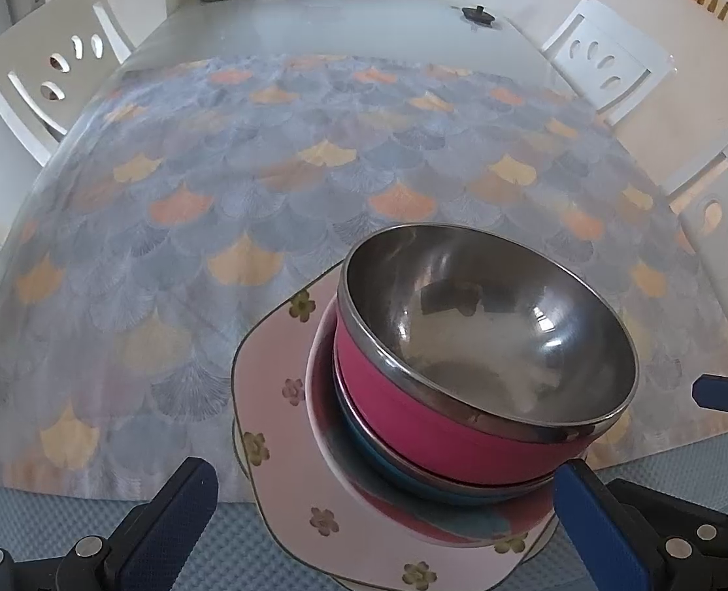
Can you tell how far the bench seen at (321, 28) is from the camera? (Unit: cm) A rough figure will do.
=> 57 centimeters
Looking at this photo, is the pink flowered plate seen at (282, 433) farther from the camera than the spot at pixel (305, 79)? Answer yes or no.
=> no
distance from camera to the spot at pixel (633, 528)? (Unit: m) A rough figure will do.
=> 0.05 meters
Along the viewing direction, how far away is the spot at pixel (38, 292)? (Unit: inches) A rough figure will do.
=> 10 inches
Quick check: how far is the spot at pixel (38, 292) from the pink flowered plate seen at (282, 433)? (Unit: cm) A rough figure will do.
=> 26 centimeters
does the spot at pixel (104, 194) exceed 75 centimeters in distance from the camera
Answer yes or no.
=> no
